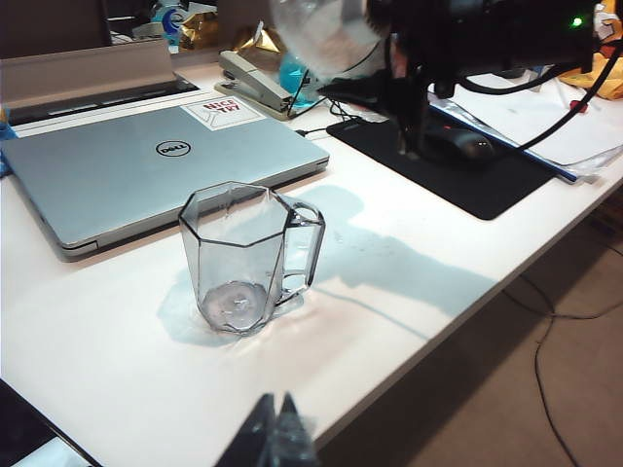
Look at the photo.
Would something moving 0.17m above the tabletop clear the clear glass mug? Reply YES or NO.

YES

